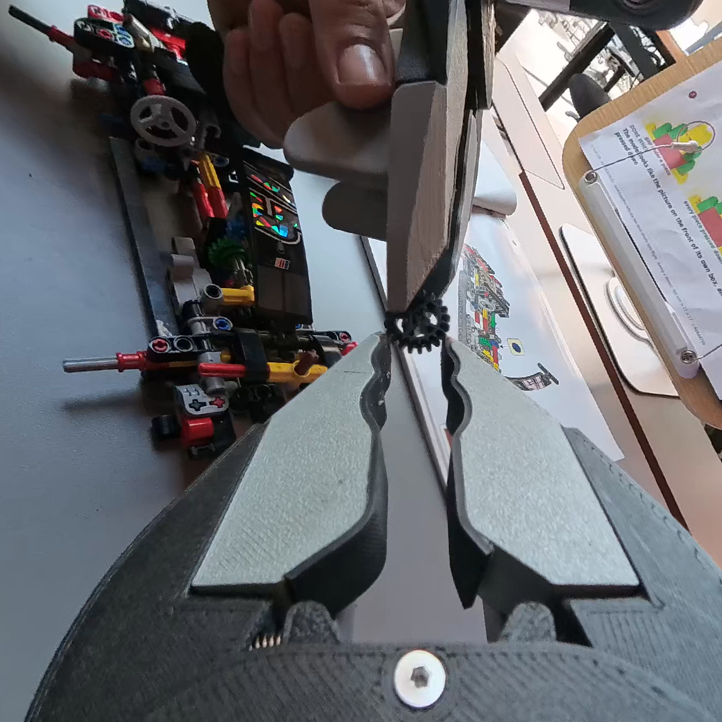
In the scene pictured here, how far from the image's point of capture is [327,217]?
185 millimetres

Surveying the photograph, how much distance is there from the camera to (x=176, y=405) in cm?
18.0

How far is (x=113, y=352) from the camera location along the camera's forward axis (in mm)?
189

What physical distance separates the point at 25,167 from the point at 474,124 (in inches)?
7.56

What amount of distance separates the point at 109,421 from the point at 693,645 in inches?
7.33

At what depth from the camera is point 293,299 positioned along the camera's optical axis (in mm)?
183

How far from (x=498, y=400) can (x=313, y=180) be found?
9.81 inches

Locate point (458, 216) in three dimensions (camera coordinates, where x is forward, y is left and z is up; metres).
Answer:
(0.156, -0.037, 0.052)

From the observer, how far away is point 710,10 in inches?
166.69

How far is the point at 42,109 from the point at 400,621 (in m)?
0.29

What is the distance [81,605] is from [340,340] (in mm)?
134

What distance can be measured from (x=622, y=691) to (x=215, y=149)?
25.2 centimetres

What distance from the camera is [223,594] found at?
64mm

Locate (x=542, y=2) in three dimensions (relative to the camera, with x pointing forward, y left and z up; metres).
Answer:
(0.181, -0.078, 0.151)

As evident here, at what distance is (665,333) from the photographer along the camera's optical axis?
0.34 meters

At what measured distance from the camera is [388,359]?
12.7 cm

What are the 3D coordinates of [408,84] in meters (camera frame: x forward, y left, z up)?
(0.128, -0.015, 0.079)

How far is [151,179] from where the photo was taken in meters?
0.24
